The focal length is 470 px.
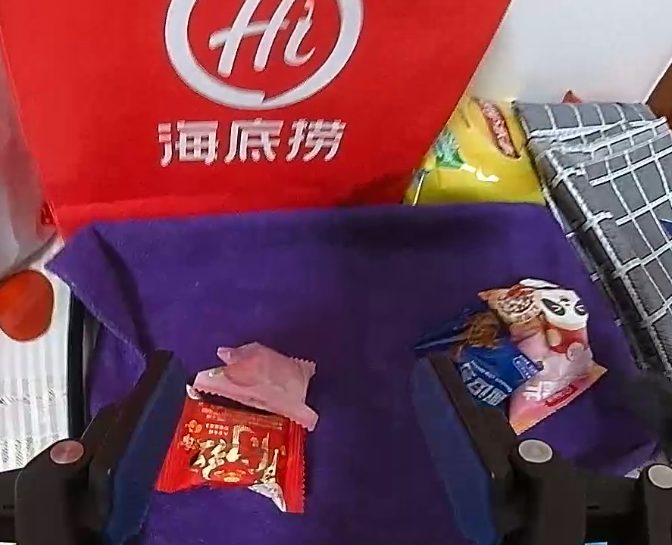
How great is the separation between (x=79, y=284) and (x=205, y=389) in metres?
0.09

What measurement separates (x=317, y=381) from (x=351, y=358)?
2.5cm

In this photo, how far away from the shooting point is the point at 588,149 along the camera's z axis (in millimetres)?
373

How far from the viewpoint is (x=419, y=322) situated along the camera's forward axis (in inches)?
11.38

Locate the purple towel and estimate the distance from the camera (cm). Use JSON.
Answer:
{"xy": [346, 275], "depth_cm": 29.3}

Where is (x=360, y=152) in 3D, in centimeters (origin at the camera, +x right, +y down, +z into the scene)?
(1.4, -6.6, 25.3)

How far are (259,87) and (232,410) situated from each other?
0.496 feet

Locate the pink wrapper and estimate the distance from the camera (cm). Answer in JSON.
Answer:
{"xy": [264, 381], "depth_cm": 20.1}

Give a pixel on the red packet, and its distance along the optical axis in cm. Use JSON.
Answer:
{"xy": [232, 454], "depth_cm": 19.9}

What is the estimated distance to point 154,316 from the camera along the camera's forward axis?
0.25 m

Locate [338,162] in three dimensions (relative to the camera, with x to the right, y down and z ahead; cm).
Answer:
(0.2, -6.1, 25.4)

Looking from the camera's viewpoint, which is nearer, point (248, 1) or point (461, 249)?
point (248, 1)

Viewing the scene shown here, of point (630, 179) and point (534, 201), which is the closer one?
point (534, 201)

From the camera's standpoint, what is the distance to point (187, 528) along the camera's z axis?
191mm

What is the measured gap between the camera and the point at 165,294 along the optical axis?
0.845ft

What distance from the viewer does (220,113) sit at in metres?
0.20

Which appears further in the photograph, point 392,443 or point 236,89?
point 392,443

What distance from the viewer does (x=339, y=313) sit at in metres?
0.28

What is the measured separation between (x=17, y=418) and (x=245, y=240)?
0.17m

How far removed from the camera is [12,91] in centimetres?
15.2
